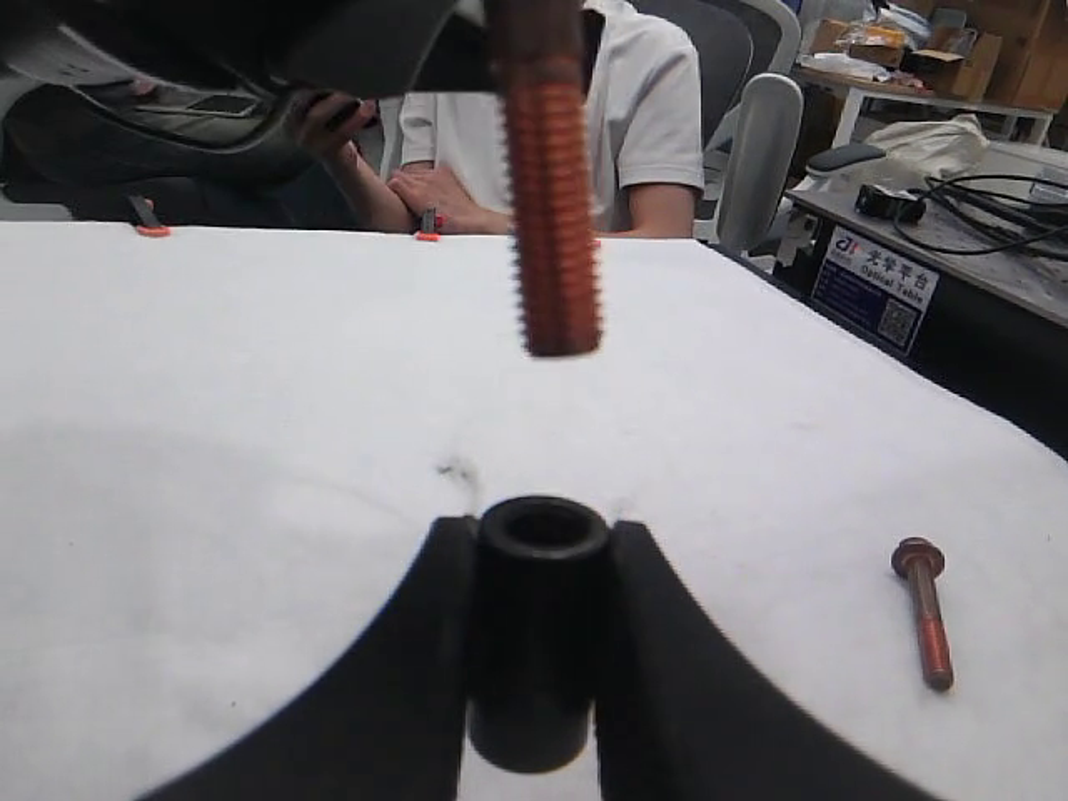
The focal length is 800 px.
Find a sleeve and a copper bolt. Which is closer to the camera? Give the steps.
Sleeve: at (661, 151), depth ≈ 101.0 cm
Copper bolt: at (918, 559), depth ≈ 33.8 cm
Depths: 33.8 < 101.0
Closer: copper bolt
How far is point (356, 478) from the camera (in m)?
0.350
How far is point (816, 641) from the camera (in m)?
0.304
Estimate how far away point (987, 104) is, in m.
3.421
